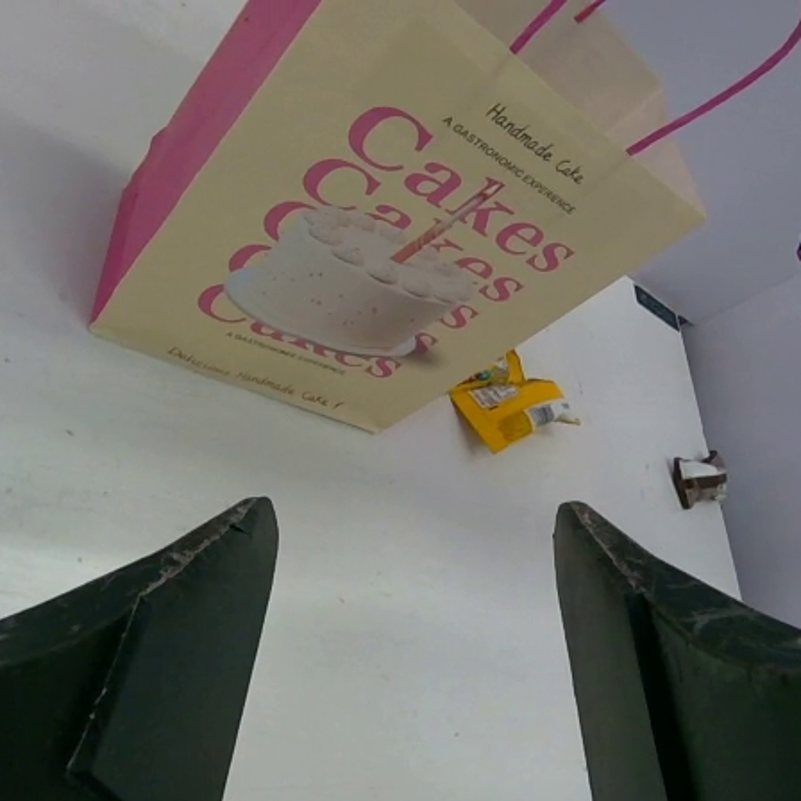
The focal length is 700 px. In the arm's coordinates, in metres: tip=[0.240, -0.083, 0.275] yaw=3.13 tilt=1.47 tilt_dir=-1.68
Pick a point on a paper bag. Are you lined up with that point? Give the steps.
Paper bag: at (340, 126)
Spot straight below the gripper: (20, 692)
Gap right in the image: about 0.003 m
Gap up in the image: about 0.191 m
Image right, in the arm's axes = (cos(yaw), sin(yaw)) = (cos(3.13), sin(3.13)) = (-1.000, 0.012)
Image up, in the arm's axes = (-sin(yaw), cos(yaw)) = (-0.012, -1.000)
Move = gap right * image right + gap up * image up = 0.003 * (-1.000, 0.012) + 0.191 * (-0.012, -1.000) = (-0.005, -0.191) m
Goal = tip + move = (0.240, -0.083) + (-0.005, -0.191) = (0.235, -0.274) m
Distance to move = sqrt((-0.005)^2 + (-0.191)^2) = 0.191 m
Lined up (within 0.02 m)? 0.191 >= 0.02, so no
